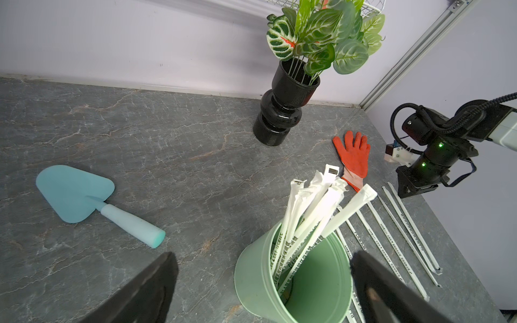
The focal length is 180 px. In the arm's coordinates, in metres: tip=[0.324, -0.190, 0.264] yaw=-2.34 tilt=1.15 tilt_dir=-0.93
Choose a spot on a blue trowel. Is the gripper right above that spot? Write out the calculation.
Blue trowel: at (75, 192)
Where the gripper would land: (206, 291)
Error right in the picture ≈ -0.223 m
Error up in the picture ≈ 0.115 m
Picture right, in the arm's axes = (cos(yaw), sin(yaw)) = (cos(-2.34), sin(-2.34)) = (-0.696, -0.718)
Picture up, in the arm's axes = (-sin(yaw), cos(yaw)) = (0.718, -0.696)
Move = error right × picture right + error up × picture up = -0.223 × (-0.696, -0.718) + 0.115 × (0.718, -0.696) = (0.238, 0.080) m
Target = tip + move = (0.324, -0.190) + (0.238, 0.080) = (0.562, -0.110) m
Length of the move = √(0.238² + 0.080²) = 0.251 m
Lined up (within 0.02 m)? 0.251 ≥ 0.02, so no
